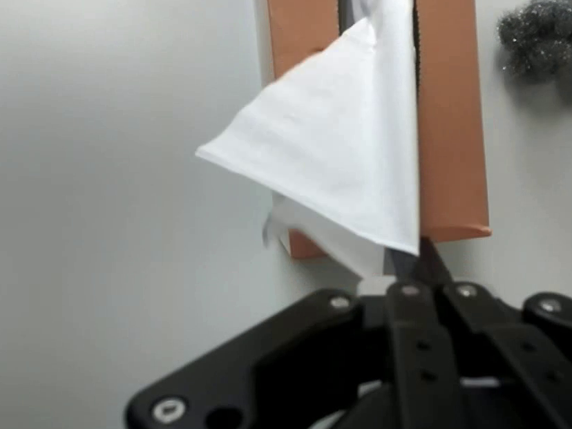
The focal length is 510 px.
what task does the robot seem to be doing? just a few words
pulling a tissue from a box
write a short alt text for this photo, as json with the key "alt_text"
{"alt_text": "a black robot gripper by a white tissue sticking out of an orange-brown box on a grey surface"}
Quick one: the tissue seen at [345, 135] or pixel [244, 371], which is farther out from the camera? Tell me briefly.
I think the tissue seen at [345, 135].
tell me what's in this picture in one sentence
a black gripper is at a white tissue coming out of an orange-brown tissue box on a plain grey surface, with a dark, sparkly, fuzzy-looking object off in the top right corner.
